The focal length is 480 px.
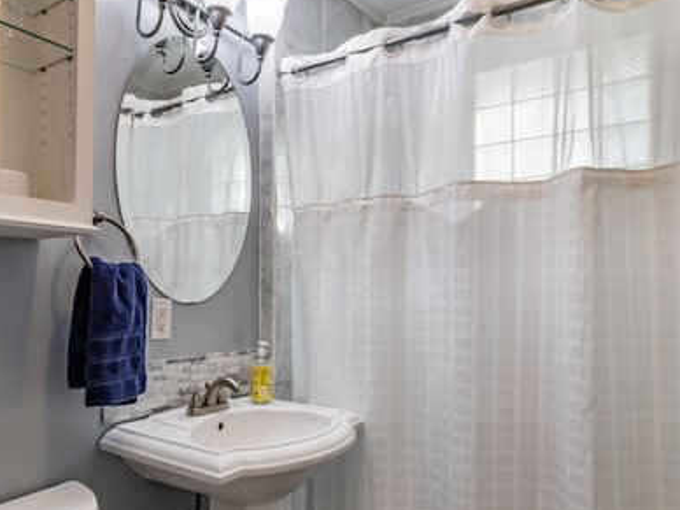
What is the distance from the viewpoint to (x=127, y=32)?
4.52ft

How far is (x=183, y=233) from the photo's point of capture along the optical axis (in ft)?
4.87

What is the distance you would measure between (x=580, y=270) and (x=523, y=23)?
0.72 metres

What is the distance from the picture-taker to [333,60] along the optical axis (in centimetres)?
169

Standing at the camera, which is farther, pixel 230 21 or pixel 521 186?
pixel 230 21

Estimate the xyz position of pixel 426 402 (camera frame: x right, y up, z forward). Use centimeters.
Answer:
(27, -46, 147)

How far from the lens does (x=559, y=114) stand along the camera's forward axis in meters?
1.32

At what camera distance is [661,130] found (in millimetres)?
1216

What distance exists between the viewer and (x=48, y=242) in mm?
1120

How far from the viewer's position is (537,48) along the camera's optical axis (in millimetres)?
1376

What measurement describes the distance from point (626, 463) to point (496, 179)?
0.81m

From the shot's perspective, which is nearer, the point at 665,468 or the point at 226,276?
the point at 665,468

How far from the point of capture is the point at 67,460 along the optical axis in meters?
1.12

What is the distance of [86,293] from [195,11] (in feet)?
3.11

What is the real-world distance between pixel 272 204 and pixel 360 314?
0.56 m

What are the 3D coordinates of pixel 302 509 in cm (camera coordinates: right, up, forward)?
(-14, -91, 164)

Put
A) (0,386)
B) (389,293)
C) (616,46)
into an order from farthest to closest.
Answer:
(389,293) > (616,46) > (0,386)

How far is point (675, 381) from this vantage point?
1.19 metres

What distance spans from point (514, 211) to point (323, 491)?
1.10m

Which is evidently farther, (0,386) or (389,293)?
(389,293)

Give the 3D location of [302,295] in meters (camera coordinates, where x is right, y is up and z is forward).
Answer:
(-0.14, -0.15, 1.71)

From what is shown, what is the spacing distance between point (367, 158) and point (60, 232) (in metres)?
0.96

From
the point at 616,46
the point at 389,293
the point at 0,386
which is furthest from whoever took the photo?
the point at 389,293
